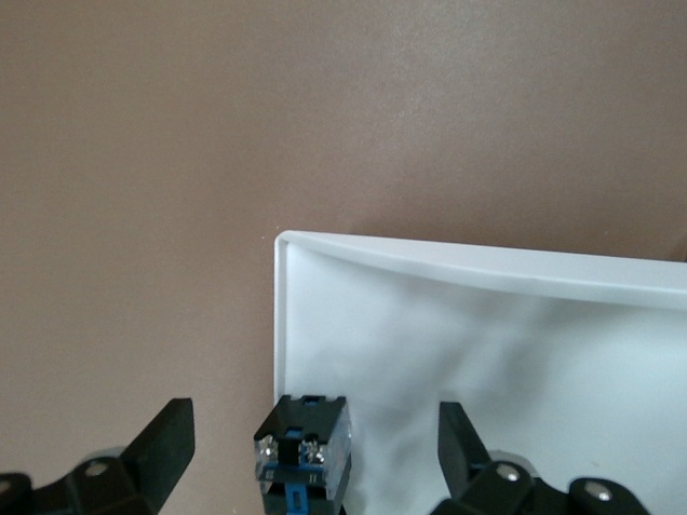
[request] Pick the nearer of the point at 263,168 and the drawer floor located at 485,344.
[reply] The drawer floor located at 485,344
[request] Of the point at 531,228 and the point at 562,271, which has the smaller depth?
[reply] The point at 562,271
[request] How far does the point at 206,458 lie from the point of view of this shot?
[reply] 0.304 metres
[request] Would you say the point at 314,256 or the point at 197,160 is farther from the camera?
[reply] The point at 197,160
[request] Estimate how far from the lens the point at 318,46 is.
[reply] 0.229 metres
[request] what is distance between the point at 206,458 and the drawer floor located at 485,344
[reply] 0.232 metres
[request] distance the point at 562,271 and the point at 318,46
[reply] 0.172 metres
